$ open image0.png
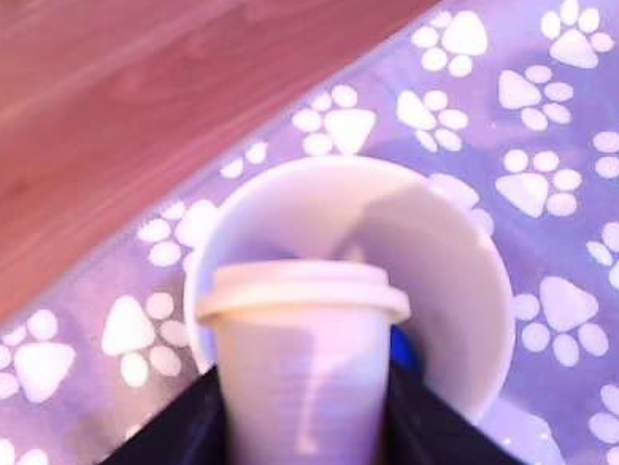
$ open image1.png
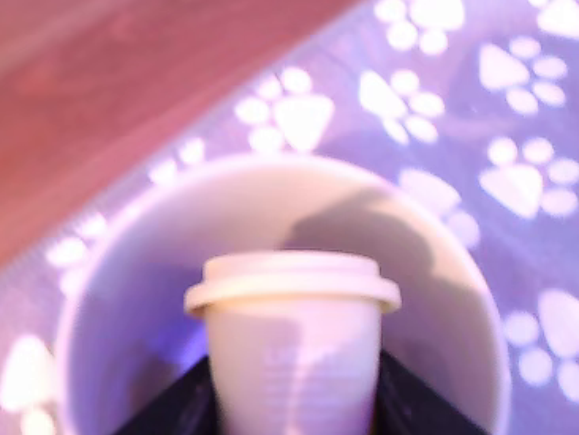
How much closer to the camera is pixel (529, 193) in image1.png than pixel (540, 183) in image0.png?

4.5 centimeters

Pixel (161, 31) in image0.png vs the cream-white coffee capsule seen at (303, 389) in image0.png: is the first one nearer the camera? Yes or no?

No

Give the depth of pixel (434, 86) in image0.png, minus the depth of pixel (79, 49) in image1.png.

4.9 centimeters

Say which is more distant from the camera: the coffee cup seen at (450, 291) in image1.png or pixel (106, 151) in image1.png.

Pixel (106, 151) in image1.png

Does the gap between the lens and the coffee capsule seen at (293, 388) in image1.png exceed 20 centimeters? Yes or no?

No

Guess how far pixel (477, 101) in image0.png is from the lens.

26.4 centimeters

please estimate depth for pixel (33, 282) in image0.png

21.7 centimeters

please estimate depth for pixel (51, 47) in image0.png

25.2 centimeters

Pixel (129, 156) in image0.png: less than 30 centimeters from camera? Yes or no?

Yes

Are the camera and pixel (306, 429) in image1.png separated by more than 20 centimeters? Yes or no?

No

